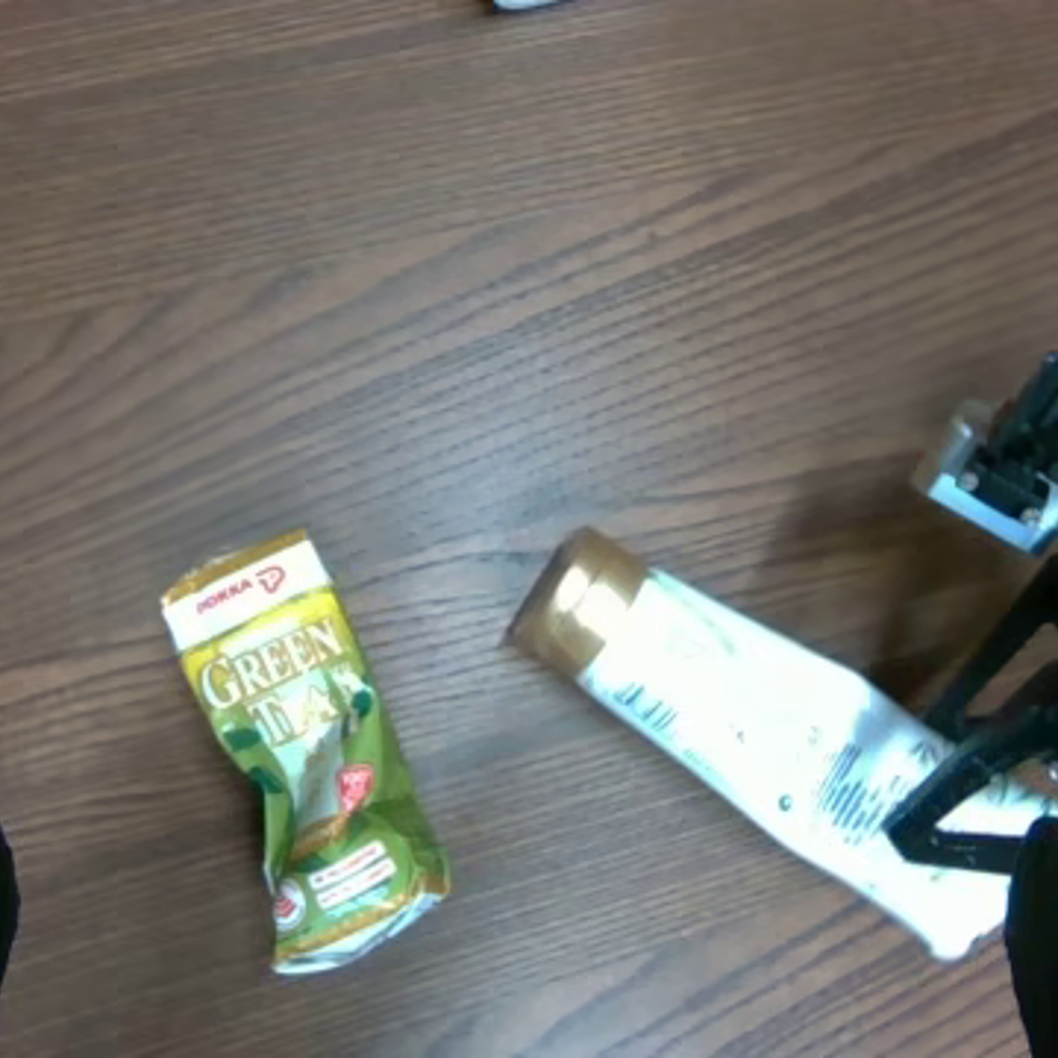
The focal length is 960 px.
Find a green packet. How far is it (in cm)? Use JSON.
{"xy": [268, 648], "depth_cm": 30.2}
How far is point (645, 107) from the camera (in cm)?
39.6
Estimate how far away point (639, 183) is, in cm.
39.1
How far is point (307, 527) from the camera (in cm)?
35.3
